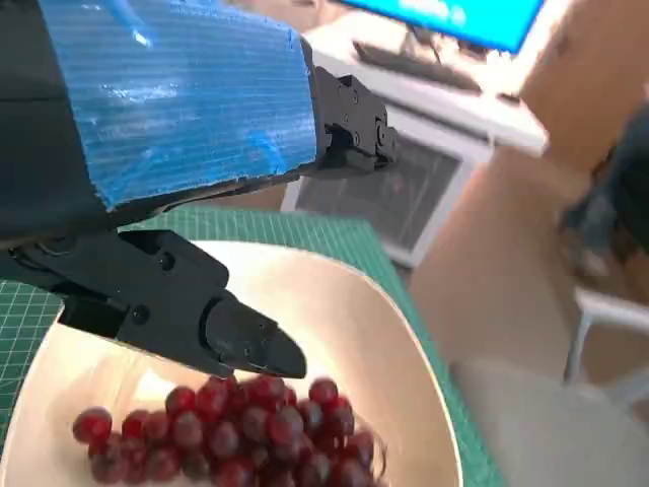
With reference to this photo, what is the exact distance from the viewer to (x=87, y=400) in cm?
22.5

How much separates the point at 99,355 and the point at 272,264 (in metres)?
0.141

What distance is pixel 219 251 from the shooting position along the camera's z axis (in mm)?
315

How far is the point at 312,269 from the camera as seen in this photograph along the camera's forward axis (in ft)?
1.098

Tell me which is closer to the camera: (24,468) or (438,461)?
(24,468)

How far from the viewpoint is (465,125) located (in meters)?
1.139

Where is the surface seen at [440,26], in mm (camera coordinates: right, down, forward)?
(346, -645, 1161)

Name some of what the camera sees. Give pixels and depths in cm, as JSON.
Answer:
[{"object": "cream plate", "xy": [390, 350], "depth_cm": 30.3}]

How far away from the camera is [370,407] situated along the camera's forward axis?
0.293 metres

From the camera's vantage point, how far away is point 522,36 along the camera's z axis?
1132mm

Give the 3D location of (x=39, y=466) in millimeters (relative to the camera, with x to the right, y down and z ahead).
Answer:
(-130, 101, 180)

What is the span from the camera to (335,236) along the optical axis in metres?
0.477

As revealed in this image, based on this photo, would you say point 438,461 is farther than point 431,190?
No

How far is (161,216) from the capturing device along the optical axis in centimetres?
41.4

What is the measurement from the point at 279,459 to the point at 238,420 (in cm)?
3.0

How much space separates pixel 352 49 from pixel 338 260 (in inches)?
39.14
